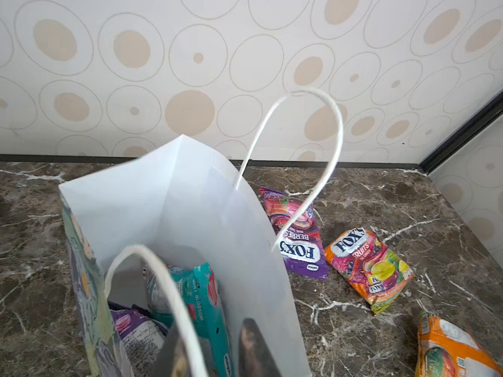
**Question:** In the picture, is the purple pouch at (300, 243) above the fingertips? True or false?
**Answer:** True.

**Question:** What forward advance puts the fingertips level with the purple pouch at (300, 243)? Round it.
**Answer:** Roughly 32 cm.

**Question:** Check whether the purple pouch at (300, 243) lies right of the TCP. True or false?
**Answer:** True.

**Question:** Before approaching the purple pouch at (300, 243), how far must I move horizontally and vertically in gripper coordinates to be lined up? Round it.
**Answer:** 16 cm right, 21 cm down.

